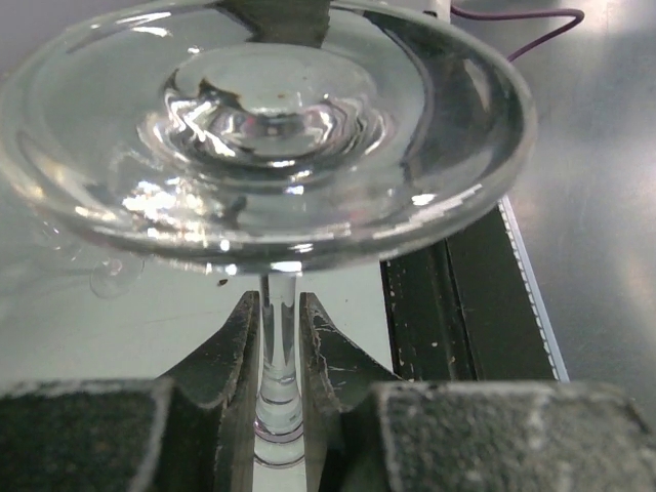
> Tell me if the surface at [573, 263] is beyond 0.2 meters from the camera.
yes
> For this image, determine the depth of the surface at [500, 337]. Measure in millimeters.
387 millimeters
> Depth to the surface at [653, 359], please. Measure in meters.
0.363 meters
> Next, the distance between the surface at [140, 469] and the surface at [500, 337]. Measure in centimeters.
39.6 centimeters
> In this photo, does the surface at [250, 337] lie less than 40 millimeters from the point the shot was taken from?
no
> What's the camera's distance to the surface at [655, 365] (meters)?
0.361 meters
